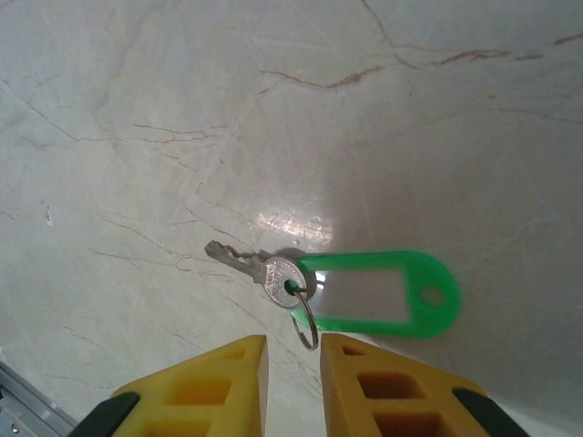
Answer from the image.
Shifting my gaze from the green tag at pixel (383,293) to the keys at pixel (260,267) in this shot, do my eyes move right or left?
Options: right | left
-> left
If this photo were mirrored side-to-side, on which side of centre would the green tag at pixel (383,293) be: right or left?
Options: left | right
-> left
